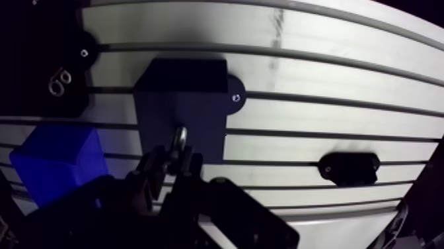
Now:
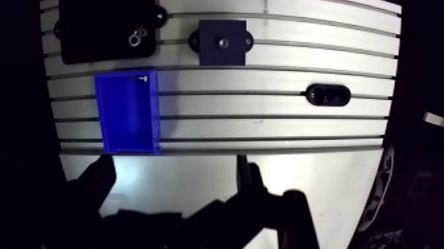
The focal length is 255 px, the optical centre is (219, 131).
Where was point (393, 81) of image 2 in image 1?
[436, 144]
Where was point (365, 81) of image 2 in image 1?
[402, 146]
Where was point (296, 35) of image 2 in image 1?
[322, 86]
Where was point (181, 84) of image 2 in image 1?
[134, 147]
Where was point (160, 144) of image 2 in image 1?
hidden
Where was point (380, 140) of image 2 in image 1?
[397, 201]
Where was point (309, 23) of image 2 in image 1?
[348, 68]
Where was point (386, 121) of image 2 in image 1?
[410, 184]
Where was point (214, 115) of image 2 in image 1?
hidden
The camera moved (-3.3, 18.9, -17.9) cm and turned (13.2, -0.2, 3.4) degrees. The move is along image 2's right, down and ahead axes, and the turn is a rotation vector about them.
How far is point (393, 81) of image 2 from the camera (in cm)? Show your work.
Match in image 1: (436, 144)
Lens distortion: too large to triangulate
Depth by eye ≈ 48.6 cm
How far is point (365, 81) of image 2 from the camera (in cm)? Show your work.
Match in image 1: (402, 146)
Lens distortion: too large to triangulate
Depth by eye ≈ 48.5 cm
